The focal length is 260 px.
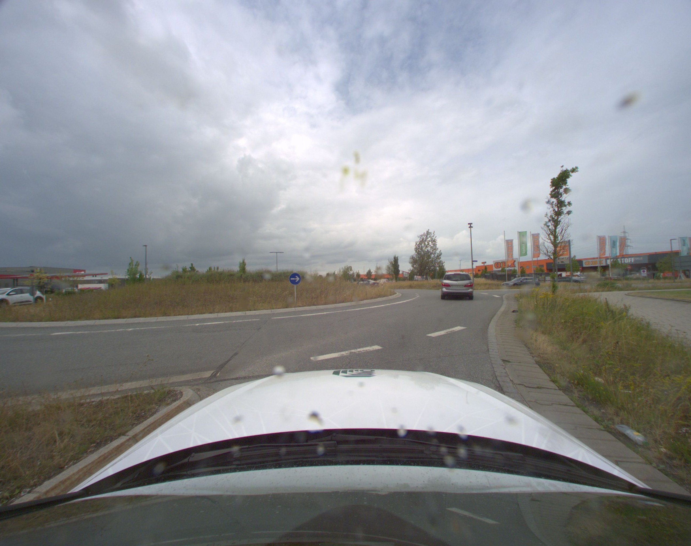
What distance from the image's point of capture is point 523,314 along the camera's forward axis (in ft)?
27.8

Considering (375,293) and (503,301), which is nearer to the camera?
(503,301)

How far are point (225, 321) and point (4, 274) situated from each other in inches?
4678

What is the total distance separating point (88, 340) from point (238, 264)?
14.6 meters

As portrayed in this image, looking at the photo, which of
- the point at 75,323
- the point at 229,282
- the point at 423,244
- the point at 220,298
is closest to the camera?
the point at 75,323

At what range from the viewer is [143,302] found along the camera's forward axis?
12410 mm

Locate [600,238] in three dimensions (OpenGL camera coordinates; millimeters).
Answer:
(51493, 6754, -53288)

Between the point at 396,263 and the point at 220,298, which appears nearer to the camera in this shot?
the point at 220,298

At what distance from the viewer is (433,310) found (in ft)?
33.2

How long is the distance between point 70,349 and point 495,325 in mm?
10179

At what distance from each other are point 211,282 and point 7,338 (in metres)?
9.58

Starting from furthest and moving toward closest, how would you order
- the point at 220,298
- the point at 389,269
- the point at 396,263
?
the point at 389,269
the point at 396,263
the point at 220,298

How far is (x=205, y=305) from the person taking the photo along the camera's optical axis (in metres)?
11.7

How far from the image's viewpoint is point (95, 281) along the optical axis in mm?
74312

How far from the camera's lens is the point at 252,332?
6.80m

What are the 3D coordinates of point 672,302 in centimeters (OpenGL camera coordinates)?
(1282, -120, -1028)

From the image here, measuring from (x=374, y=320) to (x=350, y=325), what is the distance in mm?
1017

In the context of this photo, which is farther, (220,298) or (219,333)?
(220,298)

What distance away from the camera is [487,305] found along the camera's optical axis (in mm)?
11164

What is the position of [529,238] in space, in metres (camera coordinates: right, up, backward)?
(31.23, 5.75, -45.20)

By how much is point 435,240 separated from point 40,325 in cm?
5066

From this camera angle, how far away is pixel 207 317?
9.66 metres

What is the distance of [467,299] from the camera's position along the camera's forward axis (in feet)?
47.9
